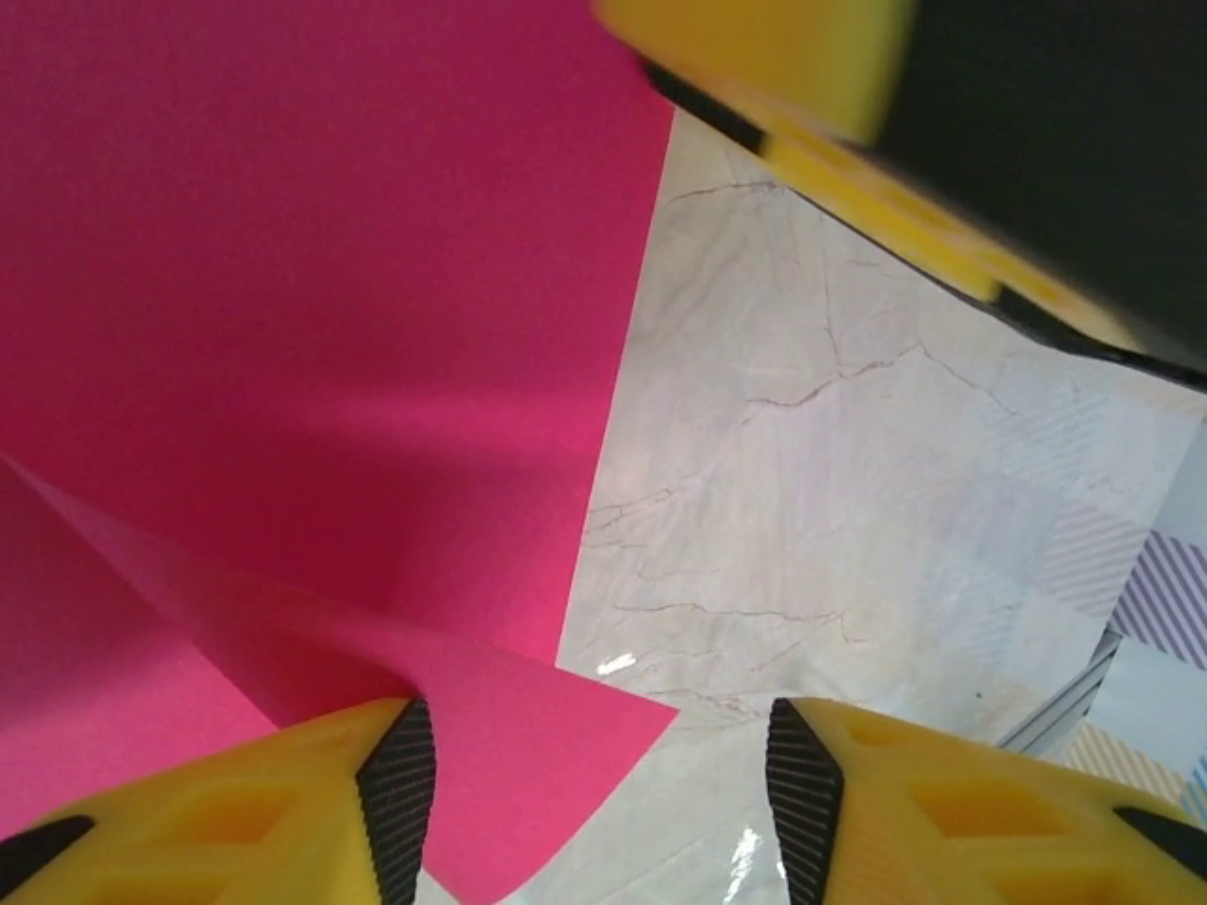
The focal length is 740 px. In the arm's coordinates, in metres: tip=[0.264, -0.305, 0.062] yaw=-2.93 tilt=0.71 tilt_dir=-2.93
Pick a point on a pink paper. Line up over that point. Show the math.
Pink paper: pixel (321, 253)
Spot straight below the gripper: (427, 582)
Gap right in the image: about -0.009 m
Gap up in the image: about 0.055 m
Image right, in the arm's axes = (cos(yaw), sin(yaw)) = (cos(-2.93), sin(-2.93)) = (-0.978, -0.210)
Image up, in the arm's axes = (-sin(yaw), cos(yaw)) = (0.210, -0.978)
Move = gap right * image right + gap up * image up = -0.009 * (-0.978, -0.210) + 0.055 * (0.210, -0.978) = (0.020, -0.052) m
New position = tip + move = (0.264, -0.305) + (0.020, -0.052) = (0.284, -0.357) m
Length of the move = sqrt(0.020^2 + (-0.052)^2) = 0.056 m
Lined up before moving (within 0.02 m)? 0.056 >= 0.02, so no
